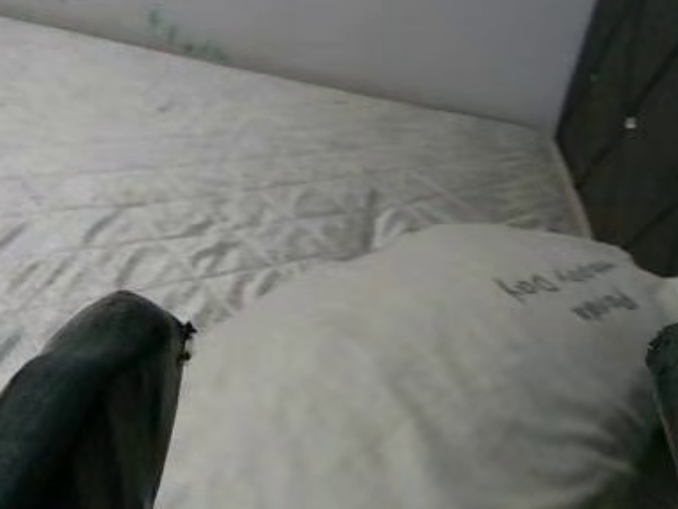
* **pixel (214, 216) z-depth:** 36in
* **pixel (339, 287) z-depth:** 21in
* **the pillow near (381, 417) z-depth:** 16in
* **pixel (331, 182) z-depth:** 41in
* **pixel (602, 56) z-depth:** 47in
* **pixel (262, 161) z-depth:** 42in
